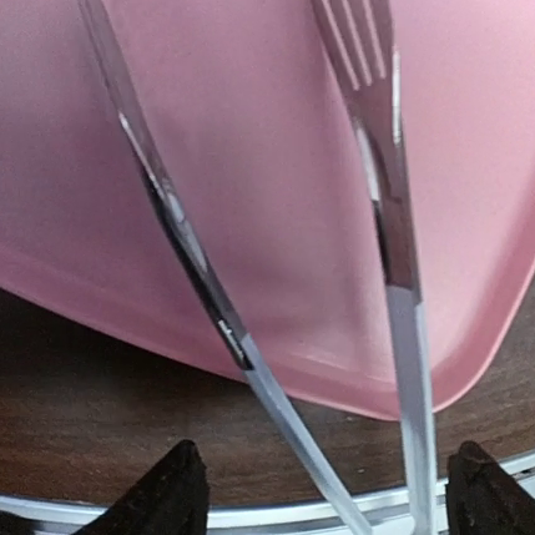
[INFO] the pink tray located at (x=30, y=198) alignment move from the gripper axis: 3.4 inches left / 2.3 inches up
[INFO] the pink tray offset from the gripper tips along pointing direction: 1.3 inches
